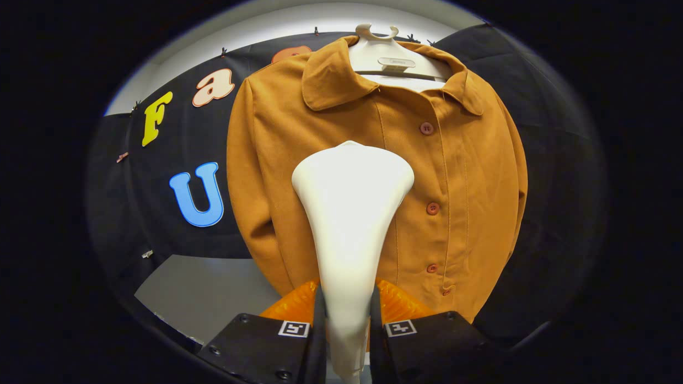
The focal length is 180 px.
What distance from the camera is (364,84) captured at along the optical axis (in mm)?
150

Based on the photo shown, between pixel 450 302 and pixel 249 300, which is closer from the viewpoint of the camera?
pixel 450 302

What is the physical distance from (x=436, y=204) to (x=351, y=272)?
132mm

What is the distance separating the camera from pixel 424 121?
16.5 cm

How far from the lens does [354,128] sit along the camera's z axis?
0.170 meters

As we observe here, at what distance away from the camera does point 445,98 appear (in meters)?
0.162

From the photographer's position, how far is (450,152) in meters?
0.176

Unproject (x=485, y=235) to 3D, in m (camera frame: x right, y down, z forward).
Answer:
(0.204, 0.068, 0.189)

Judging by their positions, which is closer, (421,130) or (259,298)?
(421,130)

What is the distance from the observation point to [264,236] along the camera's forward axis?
0.595 ft

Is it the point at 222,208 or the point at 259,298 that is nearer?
the point at 259,298

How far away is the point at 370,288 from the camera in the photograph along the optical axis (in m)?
0.105

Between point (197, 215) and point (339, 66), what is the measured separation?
898 mm

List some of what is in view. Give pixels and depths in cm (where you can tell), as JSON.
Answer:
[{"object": "white wall strip", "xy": [279, 22]}, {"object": "white garment steamer", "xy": [350, 215]}, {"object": "white hanger", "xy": [397, 58]}, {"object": "brown buttoned jacket", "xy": [461, 177], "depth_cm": 17.9}, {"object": "black cloth wall", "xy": [554, 160]}]

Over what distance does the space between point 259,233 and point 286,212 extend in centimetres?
4.4

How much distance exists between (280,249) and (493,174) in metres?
0.289

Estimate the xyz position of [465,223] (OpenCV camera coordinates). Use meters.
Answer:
(0.155, 0.044, 0.184)

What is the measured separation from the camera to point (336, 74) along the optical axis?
5.69 inches
